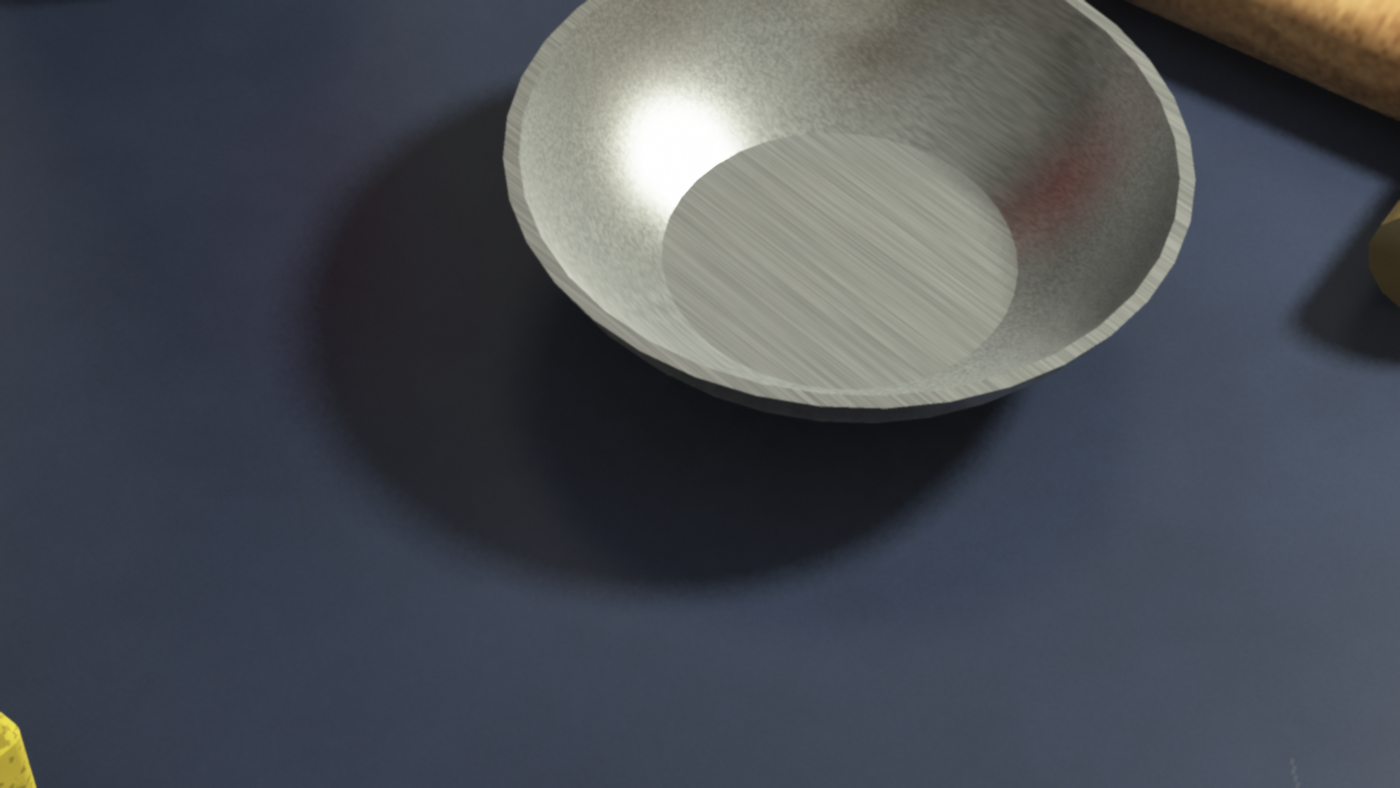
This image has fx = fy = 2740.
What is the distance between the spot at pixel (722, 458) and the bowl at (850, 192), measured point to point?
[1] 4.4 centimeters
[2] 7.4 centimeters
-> [2] 7.4 centimeters
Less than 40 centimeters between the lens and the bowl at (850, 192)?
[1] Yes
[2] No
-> [2] No
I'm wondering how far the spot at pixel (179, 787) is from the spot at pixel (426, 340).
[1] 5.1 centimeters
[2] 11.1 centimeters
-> [2] 11.1 centimeters
